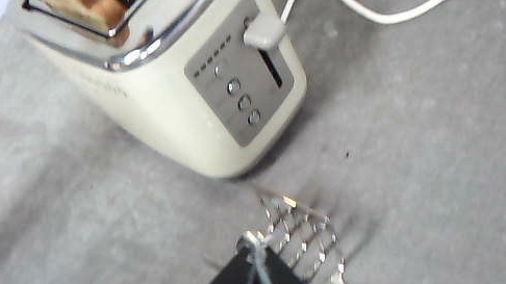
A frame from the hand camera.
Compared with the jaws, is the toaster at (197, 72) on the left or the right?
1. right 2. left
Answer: 2
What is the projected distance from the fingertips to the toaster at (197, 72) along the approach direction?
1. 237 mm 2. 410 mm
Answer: 1
